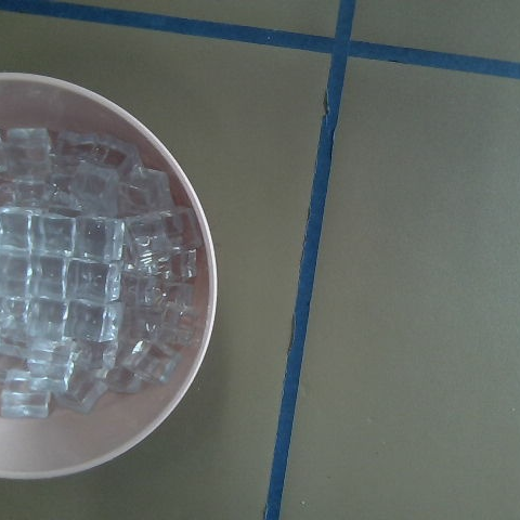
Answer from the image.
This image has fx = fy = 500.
Please work out how wide the ice at column 25, row 398 is. Use cm.
2.8 cm.
If I'm looking through this camera, how far away is the pink bowl at column 66, row 443 (cm)?
28.0 cm.
